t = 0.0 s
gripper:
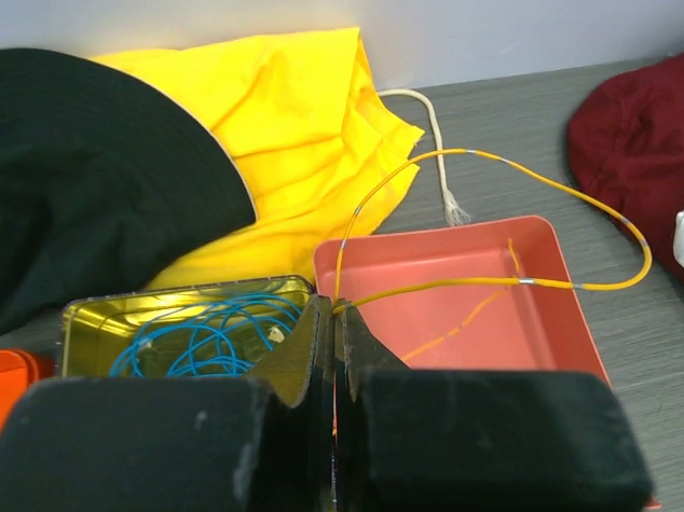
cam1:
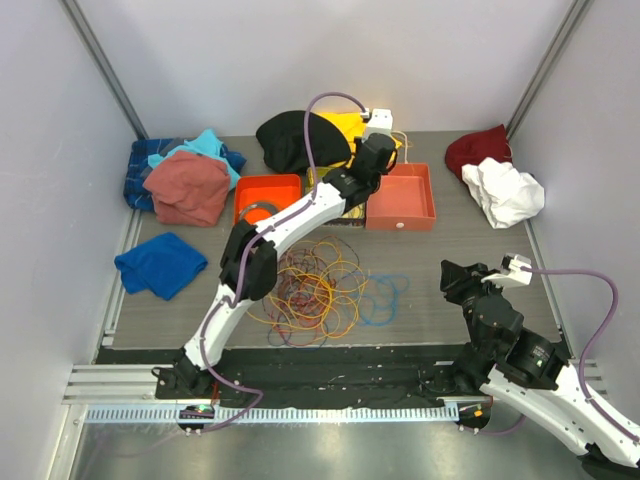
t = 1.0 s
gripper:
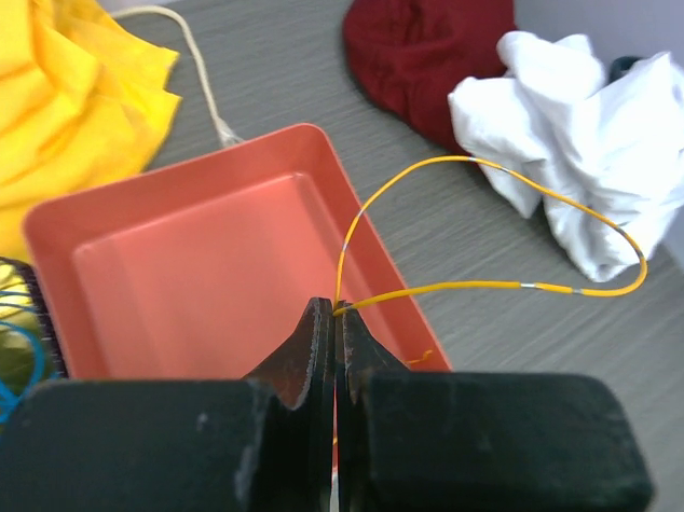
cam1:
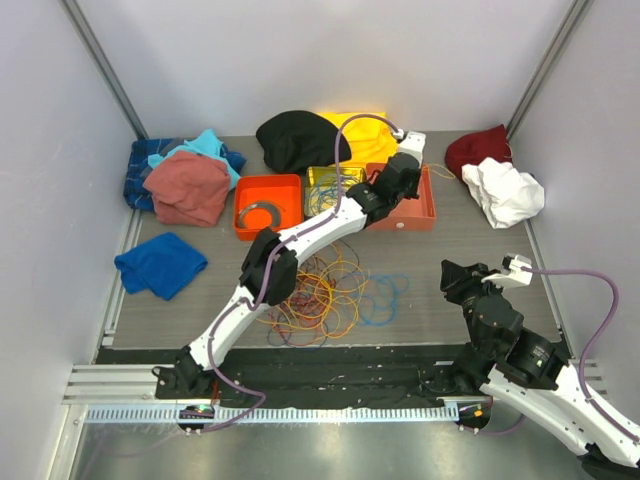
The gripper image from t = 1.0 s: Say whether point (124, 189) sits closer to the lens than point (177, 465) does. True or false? False
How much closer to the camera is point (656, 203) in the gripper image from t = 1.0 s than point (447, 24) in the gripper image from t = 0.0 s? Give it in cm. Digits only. 9.7
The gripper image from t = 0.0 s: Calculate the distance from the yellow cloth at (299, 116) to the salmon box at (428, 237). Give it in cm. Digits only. 13.8
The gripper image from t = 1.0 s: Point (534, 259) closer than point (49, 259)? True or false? False
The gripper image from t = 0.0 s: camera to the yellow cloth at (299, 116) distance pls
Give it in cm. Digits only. 33.2
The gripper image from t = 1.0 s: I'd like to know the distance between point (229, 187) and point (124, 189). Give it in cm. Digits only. 7.3
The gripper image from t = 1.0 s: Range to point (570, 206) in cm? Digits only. 30.8
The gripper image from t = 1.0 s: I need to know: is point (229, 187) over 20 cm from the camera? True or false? True
